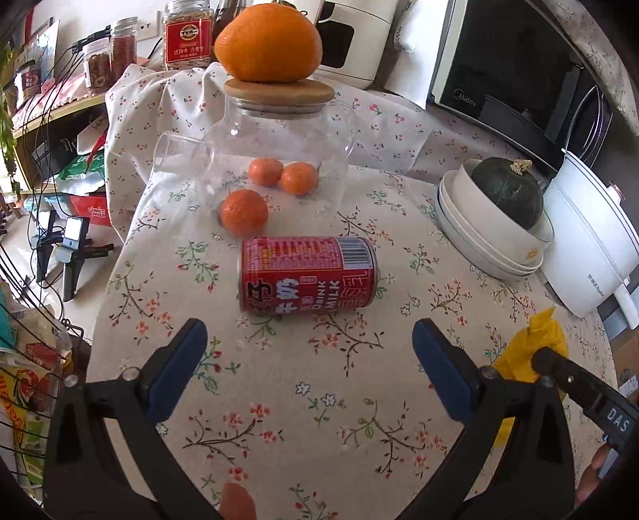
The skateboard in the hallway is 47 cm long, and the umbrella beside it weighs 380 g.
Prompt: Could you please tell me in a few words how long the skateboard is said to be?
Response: 47 cm long

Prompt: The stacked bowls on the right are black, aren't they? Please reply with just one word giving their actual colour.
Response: White

Prompt: How far apart, point to point, are the red milk can at x=308, y=275 and the tangerine at x=243, y=211?
Response: Approximately 8.8 cm.

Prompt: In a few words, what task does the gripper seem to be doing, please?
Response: Reaching to grasp a drink can

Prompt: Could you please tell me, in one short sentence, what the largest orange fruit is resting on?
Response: It is resting on the wooden lid of the clear glass pot.

